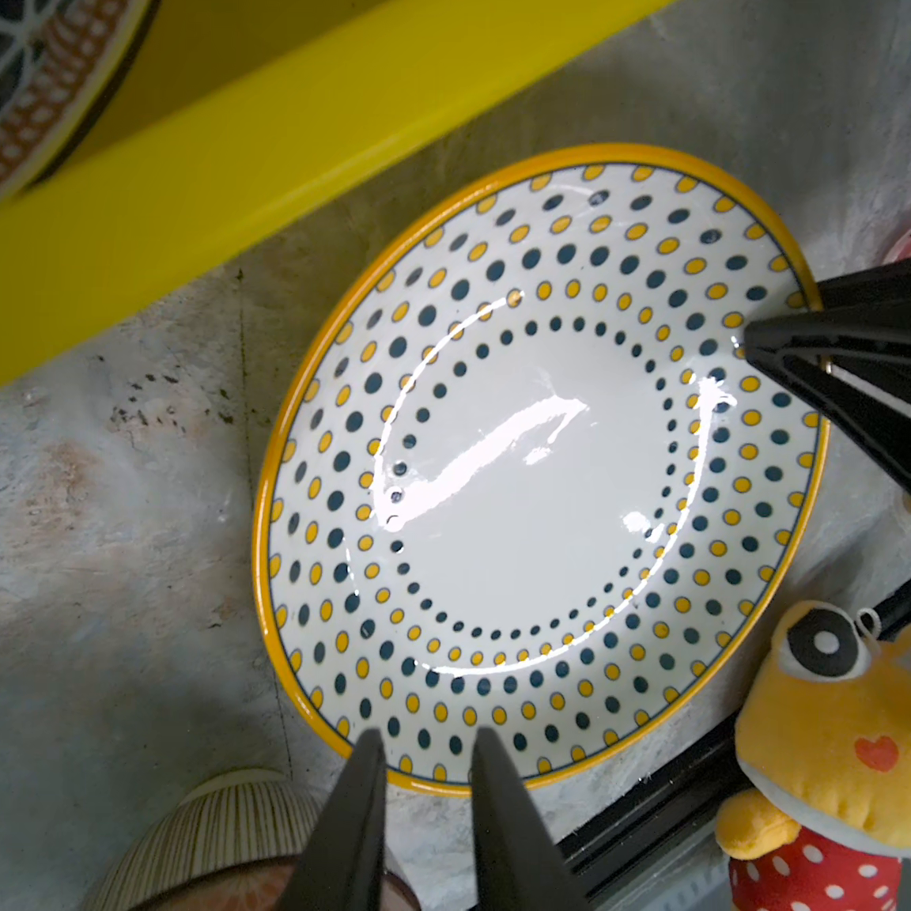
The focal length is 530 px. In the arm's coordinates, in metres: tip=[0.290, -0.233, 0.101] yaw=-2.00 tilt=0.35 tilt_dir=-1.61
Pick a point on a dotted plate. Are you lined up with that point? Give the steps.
Dotted plate: pixel (542, 478)
Where the gripper would land: (338, 535)
Offset right in the picture ≈ 0.076 m
Offset up in the picture ≈ 0.006 m
Picture right, in the arm's axes = (cos(yaw), sin(yaw)) = (cos(-2.00), sin(-2.00)) = (-0.416, -0.909)
Picture up, in the arm's axes = (-sin(yaw), cos(yaw)) = (0.909, -0.416)
Move = offset right × picture right + offset up × picture up = 0.076 × (-0.416, -0.909) + 0.006 × (0.909, -0.416) = (-0.026, -0.072) m
Target = tip + move = (0.290, -0.233) + (-0.026, -0.072) = (0.264, -0.305) m
Distance to move = √((-0.026)² + (-0.072)²) = 0.077 m
Lined up (within 0.02 m)? 0.077 ≥ 0.02, so no
